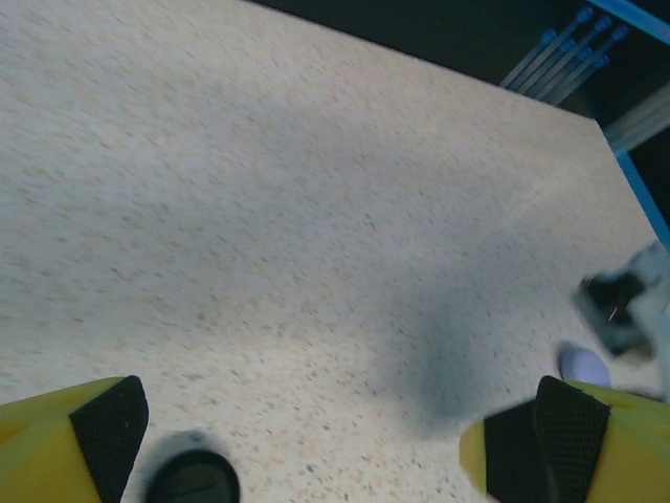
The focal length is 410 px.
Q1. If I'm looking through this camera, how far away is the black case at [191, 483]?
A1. Roughly 21 centimetres from the viewpoint.

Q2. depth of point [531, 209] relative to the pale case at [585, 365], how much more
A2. 11 centimetres.

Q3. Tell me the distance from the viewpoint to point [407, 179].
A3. The depth is 41 centimetres.

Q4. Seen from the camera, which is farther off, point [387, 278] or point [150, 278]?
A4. Point [387, 278] sits farther back.

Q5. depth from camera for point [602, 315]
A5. 20 centimetres or so.

